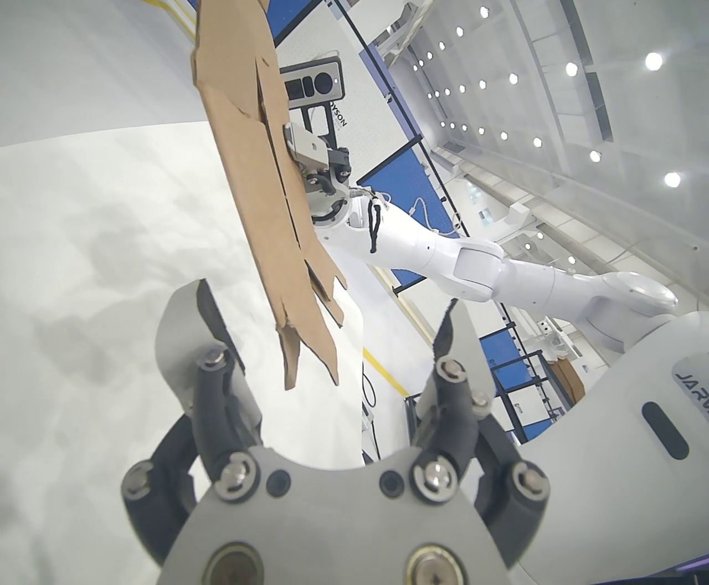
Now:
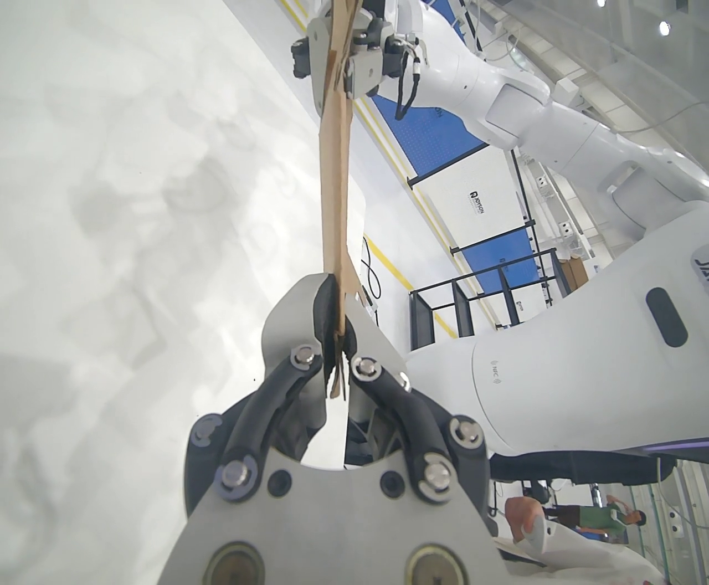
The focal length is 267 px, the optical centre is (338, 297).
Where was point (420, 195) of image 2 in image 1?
[405, 301]
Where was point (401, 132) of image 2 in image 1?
hidden
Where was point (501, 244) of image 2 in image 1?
[487, 344]
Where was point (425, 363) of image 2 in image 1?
hidden
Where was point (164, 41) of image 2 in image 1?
[204, 198]
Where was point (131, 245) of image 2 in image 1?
[156, 380]
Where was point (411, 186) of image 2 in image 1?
[396, 294]
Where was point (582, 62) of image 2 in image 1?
[529, 189]
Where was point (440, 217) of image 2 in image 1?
[426, 321]
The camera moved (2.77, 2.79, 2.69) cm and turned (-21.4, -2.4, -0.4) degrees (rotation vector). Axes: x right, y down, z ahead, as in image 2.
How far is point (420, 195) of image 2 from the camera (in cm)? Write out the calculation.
Match in image 1: (405, 301)
Lens distortion: small
Corrected for the turn = (405, 301) rotated by (21.4, 2.4, 0.4) degrees = (422, 197)
Shift in x = 422 - 420 = 2 px, too small to triangulate
Depth by eye: about 343.7 cm
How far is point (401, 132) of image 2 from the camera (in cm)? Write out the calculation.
Match in image 1: hidden, so can't triangulate
Depth by eye: about 292.6 cm
